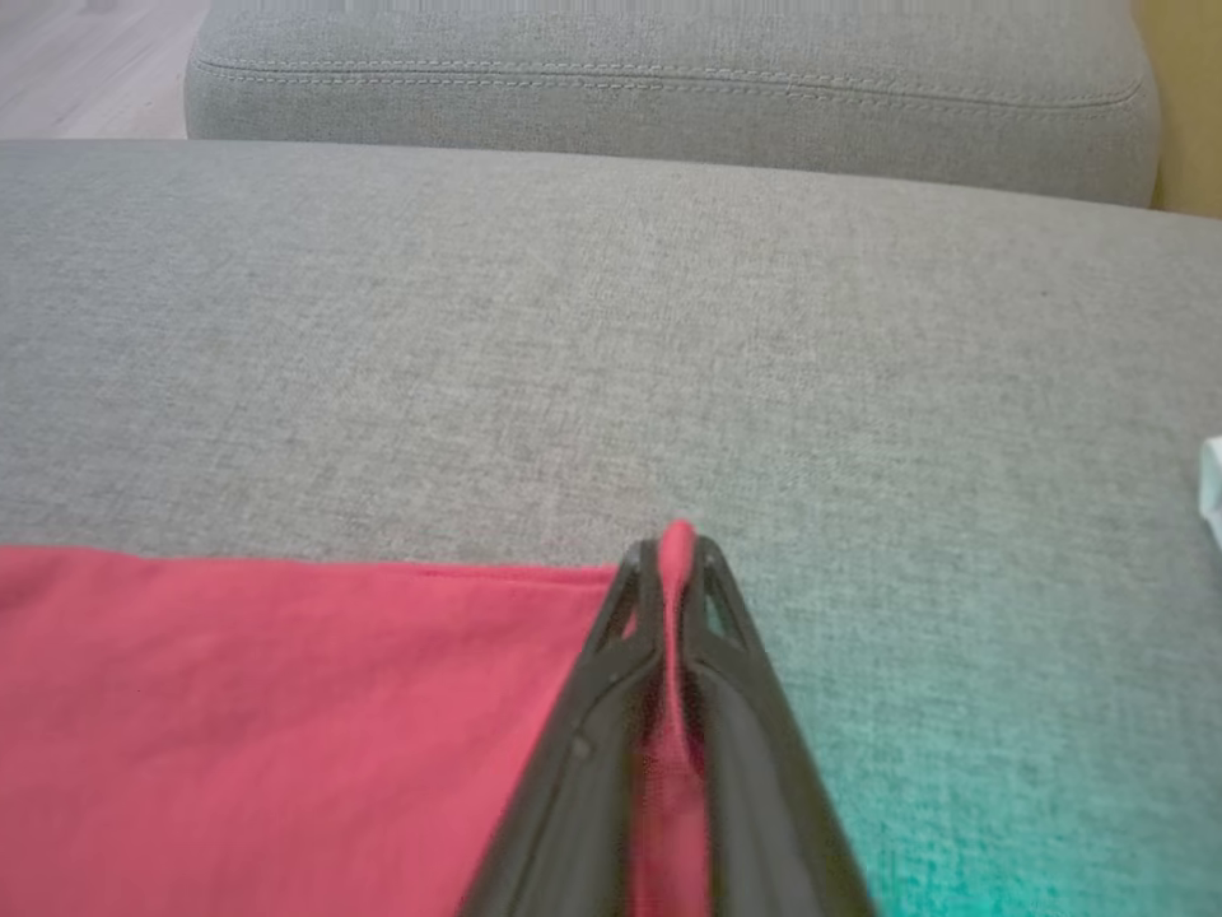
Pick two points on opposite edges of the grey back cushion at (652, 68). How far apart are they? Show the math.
Real span ~ 49.3 cm
Edge pixels: (199, 35), (1159, 105)
Span in the image = sqrt((1159 - 199)**2 + (105 - 35)**2) = 963 px
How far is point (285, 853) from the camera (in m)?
0.080
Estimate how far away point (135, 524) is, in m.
0.114
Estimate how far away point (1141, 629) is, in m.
0.100
